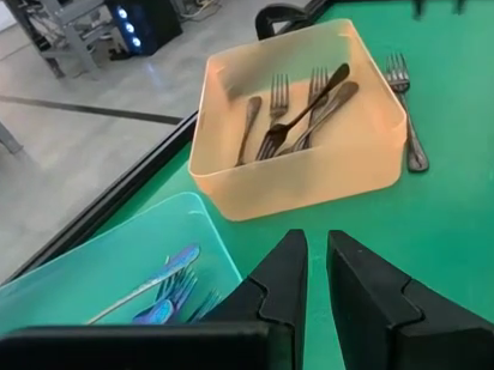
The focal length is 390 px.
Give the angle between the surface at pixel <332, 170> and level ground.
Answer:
About 84 degrees
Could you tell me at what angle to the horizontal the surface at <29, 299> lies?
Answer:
About 83 degrees
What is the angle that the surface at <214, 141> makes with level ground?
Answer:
About 85 degrees
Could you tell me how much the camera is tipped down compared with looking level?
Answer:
About 40 degrees
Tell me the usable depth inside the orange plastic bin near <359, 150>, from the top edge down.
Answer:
About 2.5 in
